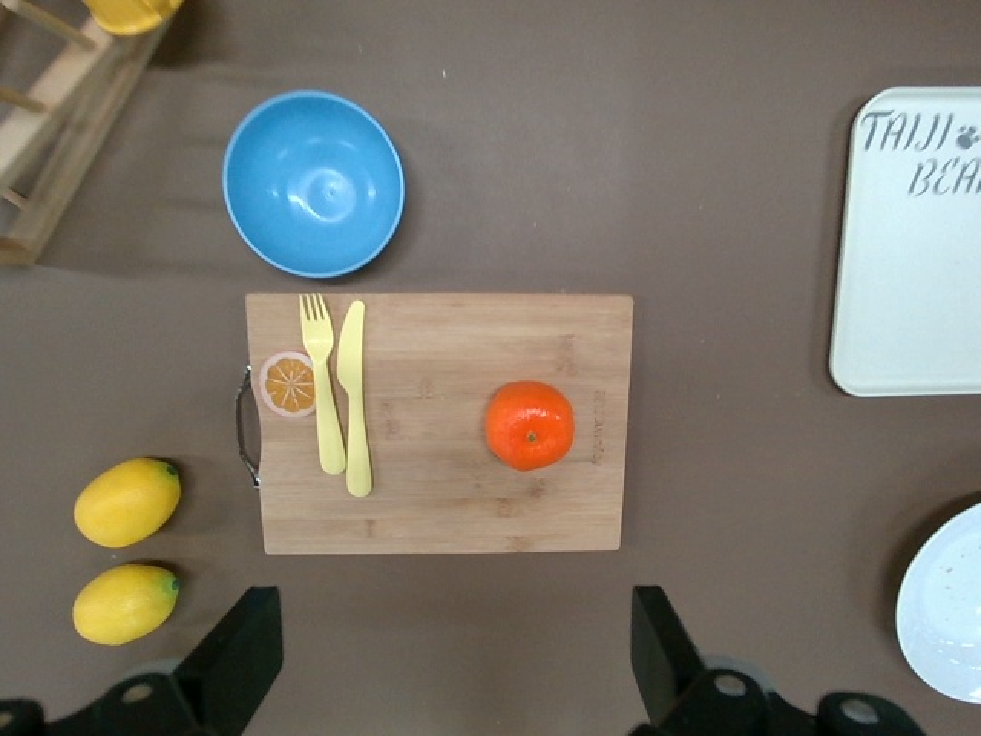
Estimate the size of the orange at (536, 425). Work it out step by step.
Real size ≈ 7.2 cm
Edge pixels: (485, 425), (574, 425)
Size in the image = 574 − 485 = 89 px
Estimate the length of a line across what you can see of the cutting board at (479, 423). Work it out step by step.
Real size ≈ 32.6 cm
Edge pixels: (259, 423), (626, 423)
Size in the image = 626 − 259 = 367 px
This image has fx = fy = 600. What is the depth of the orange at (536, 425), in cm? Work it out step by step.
Depth = focal length × real size ÷ size in the image = 600 × 7.2 ÷ 89 = 48.5 cm
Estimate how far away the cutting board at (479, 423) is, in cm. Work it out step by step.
Depth = focal length × real size ÷ size in the image = 600 × 32.6 ÷ 367 = 53.3 cm
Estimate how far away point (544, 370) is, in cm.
52.4
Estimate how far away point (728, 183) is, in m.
0.514
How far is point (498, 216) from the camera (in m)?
0.510
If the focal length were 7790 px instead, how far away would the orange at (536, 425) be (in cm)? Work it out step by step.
Depth = focal length × real size ÷ size in the image = 7790 × 7.2 ÷ 89 = 630.2 cm
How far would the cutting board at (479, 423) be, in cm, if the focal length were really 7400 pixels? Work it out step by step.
Depth = focal length × real size ÷ size in the image = 7400 × 32.6 ÷ 367 = 657.3 cm
